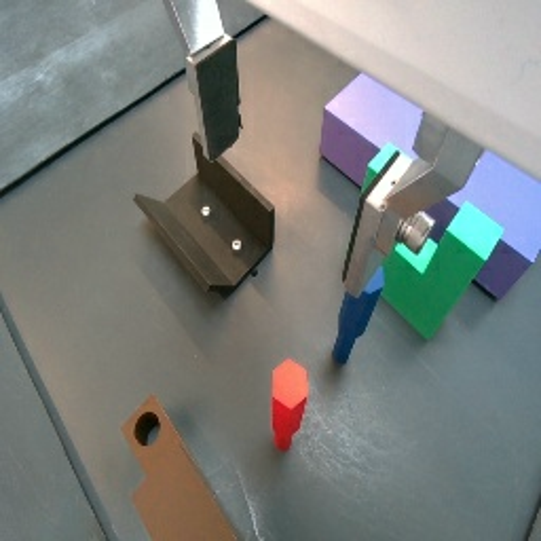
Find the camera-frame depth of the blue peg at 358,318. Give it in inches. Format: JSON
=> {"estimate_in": 9.3}
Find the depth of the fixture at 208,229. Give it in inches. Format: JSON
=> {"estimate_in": 14.0}
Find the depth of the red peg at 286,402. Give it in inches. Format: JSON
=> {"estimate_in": 7.3}
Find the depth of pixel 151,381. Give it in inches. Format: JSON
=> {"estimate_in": 11.5}
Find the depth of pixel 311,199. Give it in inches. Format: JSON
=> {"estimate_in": 15.1}
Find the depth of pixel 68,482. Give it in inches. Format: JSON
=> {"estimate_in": 9.6}
